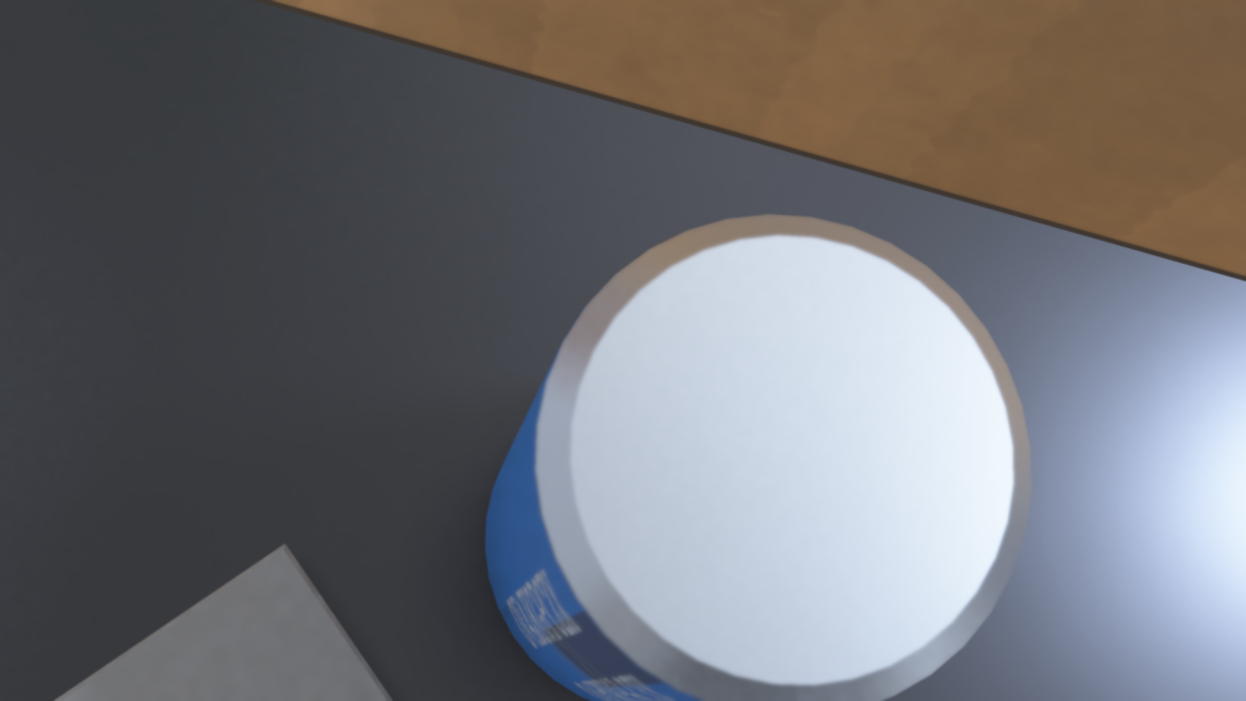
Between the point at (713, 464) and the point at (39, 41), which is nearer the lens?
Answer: point at (713, 464)
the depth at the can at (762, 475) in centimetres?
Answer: 22.0
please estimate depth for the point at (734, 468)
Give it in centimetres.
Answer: 22.0
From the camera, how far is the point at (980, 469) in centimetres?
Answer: 22.4
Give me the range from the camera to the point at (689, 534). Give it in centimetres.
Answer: 21.8
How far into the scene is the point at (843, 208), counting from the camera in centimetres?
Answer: 35.9
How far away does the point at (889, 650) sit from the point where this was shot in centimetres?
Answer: 21.8
